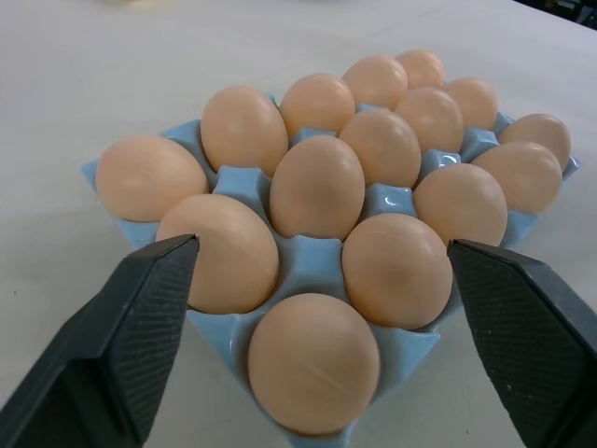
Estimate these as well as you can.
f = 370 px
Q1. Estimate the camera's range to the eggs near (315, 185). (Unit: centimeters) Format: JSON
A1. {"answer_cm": 13.6}

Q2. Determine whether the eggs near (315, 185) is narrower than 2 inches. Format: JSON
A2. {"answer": true}

